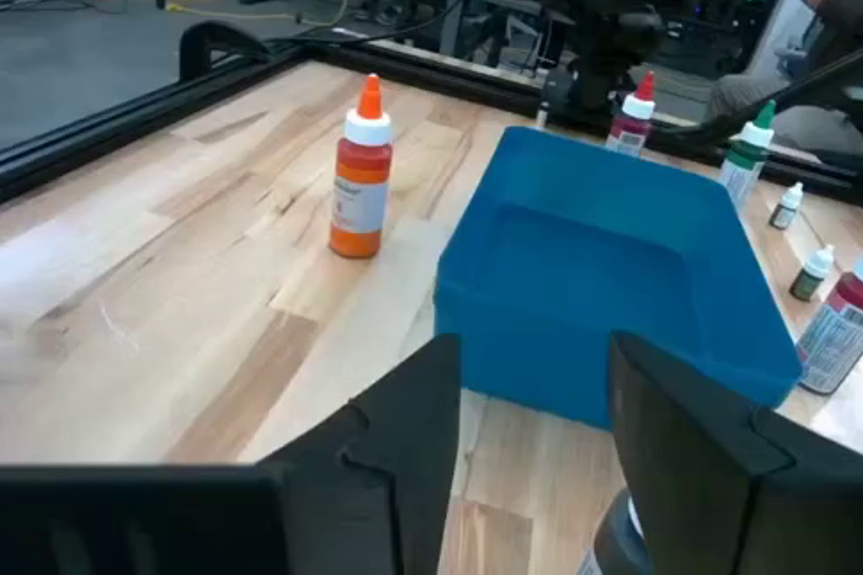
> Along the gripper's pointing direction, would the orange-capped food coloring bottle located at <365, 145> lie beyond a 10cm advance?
Yes.
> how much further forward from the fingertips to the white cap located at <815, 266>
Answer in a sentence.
Counting only the direction the gripper points, the white cap located at <815, 266> is ahead of the jaw tips by 34.3cm.
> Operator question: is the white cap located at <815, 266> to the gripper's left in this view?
No.
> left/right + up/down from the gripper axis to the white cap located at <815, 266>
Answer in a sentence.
Aligning the claw with the white cap located at <815, 266> in the gripper's own frame takes 25.8cm right and 10.9cm down.
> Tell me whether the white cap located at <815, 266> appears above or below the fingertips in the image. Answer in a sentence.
The white cap located at <815, 266> appears above the fingertips in the image.
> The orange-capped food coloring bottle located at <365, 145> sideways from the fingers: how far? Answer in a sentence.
The side offset from the fingertips to the orange-capped food coloring bottle located at <365, 145> works out to 8.4cm left.
